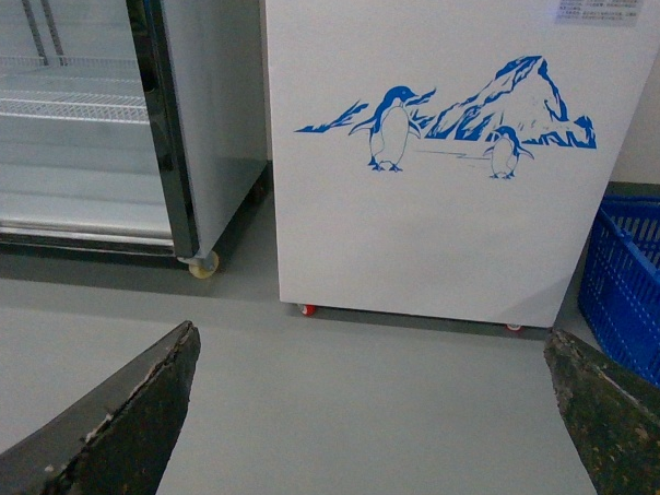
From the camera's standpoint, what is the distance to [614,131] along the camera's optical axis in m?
0.574

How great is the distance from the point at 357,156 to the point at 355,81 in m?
0.107

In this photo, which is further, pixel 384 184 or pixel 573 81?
pixel 384 184

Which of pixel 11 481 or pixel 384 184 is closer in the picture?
pixel 11 481

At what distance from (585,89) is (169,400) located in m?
0.642

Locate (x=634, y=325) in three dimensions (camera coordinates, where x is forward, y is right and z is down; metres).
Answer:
(0.687, 0.486, 0.124)

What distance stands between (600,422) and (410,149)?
0.583 m

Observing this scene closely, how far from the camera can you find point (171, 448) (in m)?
0.089

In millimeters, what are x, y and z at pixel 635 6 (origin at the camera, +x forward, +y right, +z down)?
(511, 362, -286)

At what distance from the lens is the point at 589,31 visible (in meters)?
0.530

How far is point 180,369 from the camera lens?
8.9cm

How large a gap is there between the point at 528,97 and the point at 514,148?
0.069 m

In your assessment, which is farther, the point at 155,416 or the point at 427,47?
the point at 427,47

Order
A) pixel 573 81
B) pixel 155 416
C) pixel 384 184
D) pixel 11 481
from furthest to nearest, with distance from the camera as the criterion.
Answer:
pixel 384 184 → pixel 573 81 → pixel 155 416 → pixel 11 481

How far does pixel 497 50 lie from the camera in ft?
1.819

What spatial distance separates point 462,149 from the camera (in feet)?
2.039

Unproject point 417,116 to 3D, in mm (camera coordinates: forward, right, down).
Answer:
(608, 123, -183)

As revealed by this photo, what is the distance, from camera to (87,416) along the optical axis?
68mm

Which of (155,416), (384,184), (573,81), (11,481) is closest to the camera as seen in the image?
(11,481)

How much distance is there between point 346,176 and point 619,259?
18.84 inches

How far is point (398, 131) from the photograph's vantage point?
24.53 inches

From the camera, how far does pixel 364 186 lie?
2.207ft

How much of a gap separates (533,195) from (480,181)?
82 mm
